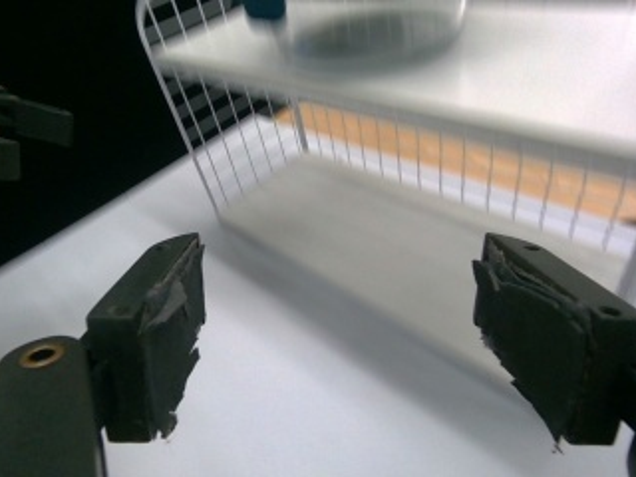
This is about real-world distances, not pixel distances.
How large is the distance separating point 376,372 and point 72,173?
0.988m

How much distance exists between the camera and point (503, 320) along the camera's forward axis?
9.0 centimetres

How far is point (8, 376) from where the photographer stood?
0.194ft

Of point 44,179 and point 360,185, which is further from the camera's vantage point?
point 44,179

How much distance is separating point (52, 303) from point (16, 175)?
0.882 ft

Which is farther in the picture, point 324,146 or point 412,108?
point 324,146

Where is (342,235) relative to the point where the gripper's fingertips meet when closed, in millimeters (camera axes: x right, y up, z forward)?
(20, 9, 323)

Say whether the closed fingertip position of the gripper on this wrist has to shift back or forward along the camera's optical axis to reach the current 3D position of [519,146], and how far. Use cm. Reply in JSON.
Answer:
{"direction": "forward", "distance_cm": 9.9}

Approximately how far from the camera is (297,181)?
52.6cm

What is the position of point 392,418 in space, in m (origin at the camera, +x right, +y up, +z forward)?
(0.052, -0.127, 0.305)

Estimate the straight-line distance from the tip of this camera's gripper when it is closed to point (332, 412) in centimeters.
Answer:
23.7

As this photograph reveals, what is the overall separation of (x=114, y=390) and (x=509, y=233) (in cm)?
38.8

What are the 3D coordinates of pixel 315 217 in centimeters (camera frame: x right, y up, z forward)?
(-0.3, 2.2, 46.7)

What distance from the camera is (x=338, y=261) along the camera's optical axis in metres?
0.411

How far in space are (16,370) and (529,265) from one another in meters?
0.089

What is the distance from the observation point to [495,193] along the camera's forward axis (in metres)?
0.443

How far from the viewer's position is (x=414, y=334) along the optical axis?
34.9 centimetres

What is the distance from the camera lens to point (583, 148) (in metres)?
0.193

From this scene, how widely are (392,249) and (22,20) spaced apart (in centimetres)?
89.9

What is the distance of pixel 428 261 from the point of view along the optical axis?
1.276ft

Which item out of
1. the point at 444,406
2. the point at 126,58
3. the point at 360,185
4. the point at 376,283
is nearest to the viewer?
the point at 444,406

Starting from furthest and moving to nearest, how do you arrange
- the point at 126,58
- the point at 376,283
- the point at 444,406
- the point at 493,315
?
the point at 126,58 → the point at 376,283 → the point at 444,406 → the point at 493,315

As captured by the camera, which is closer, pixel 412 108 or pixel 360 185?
pixel 412 108

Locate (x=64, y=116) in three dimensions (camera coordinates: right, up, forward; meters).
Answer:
(-0.181, 0.087, 0.301)

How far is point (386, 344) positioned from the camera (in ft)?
1.148

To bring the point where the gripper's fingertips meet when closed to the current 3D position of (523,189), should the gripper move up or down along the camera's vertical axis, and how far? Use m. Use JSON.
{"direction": "up", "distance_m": 0.055}
